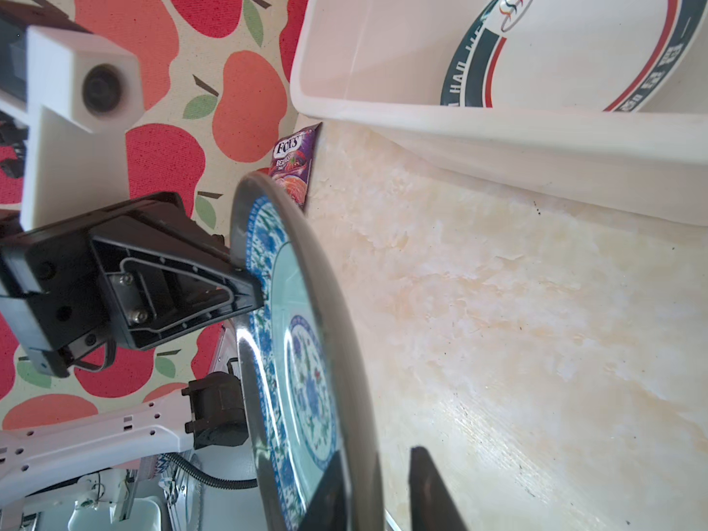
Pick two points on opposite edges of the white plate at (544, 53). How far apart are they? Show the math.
True size: about 19.8 cm
Edges: (453, 55), (682, 55)
Apparent size = 682 - 453 = 229 px
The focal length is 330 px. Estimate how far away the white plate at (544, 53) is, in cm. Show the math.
Depth = focal length * true size / apparent size = 330 * 19.8 / 229 = 28.5 cm
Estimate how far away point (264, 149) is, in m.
0.688
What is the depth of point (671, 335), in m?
0.228
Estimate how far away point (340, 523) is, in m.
0.071
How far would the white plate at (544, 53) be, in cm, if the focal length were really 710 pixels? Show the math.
Depth = focal length * true size / apparent size = 710 * 19.8 / 229 = 61.4 cm
